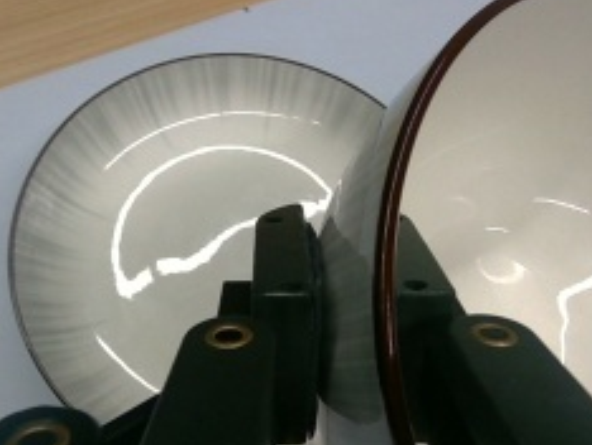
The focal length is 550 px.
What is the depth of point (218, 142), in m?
0.25
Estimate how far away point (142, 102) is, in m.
0.24
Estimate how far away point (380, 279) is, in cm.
7.8
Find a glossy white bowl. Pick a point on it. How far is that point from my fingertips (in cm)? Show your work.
Where the fingertips would meet: at (315, 254), depth ≈ 10.8 cm
Glossy white bowl: at (221, 137), depth ≈ 24.9 cm
Forward = object depth - fingertip depth = 24.9 - 10.8 = 14.1 cm
Right of the fingertips ≈ -3.6 cm
Down from the fingertips ≈ -5.9 cm
Total distance = √(forward² + right² + down²) = √(14.1² + (-3.6)² + (-5.9)²) = 15.7 cm
